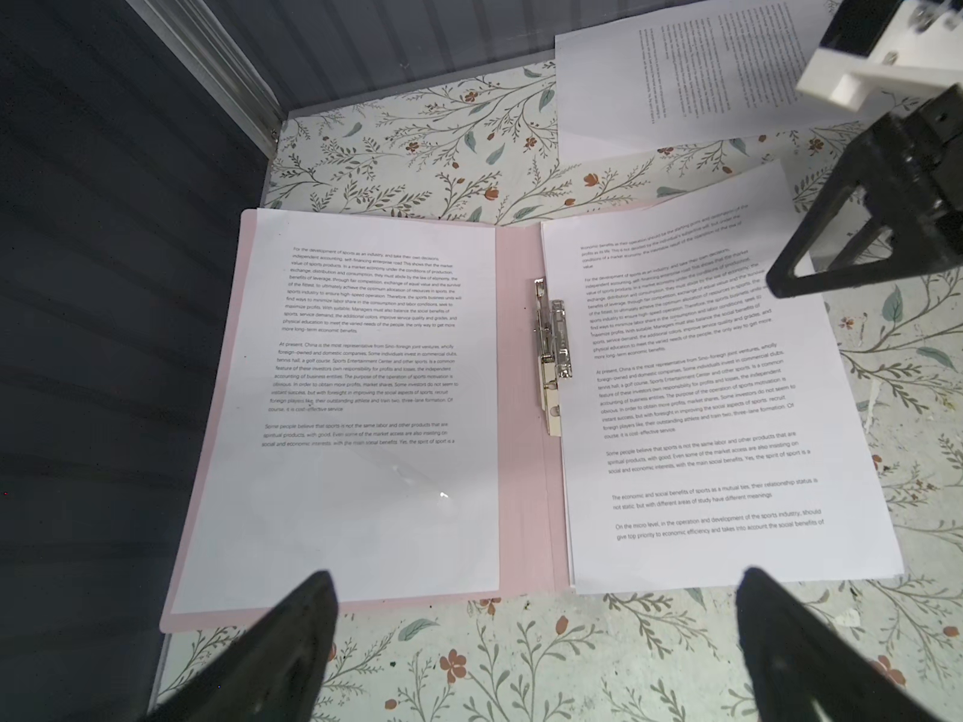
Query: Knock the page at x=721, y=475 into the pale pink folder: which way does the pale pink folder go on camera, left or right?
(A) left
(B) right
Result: (A)
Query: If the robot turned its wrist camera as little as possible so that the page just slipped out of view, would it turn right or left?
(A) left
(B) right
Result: (A)
